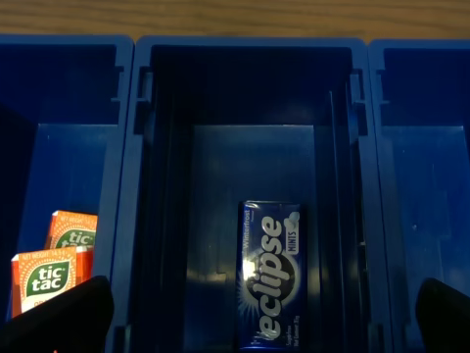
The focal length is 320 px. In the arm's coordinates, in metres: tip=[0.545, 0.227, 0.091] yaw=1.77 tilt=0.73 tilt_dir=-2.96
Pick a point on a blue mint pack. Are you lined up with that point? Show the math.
Blue mint pack: pixel (271, 275)
Spot straight below the gripper: (266, 269)
Error right in the picture ≈ 0.003 m
Error up in the picture ≈ -0.003 m
Picture right, in the arm's axes = (cos(yaw), sin(yaw)) = (cos(1.77), sin(1.77)) = (-0.198, 0.980)
Picture up, in the arm's axes = (-sin(yaw), cos(yaw)) = (-0.980, -0.198)
Move = error right × picture right + error up × picture up = 0.003 × (-0.198, 0.980) + (-0.003) × (-0.980, -0.198) = (0.002, 0.004) m
Goal = tip + move = (0.545, 0.227) + (0.002, 0.004) = (0.547, 0.231) m
Distance to move = √(0.002² + 0.004²) = 0.004 m
Lined up (within 0.02 m)? 0.004 < 0.02, so yes
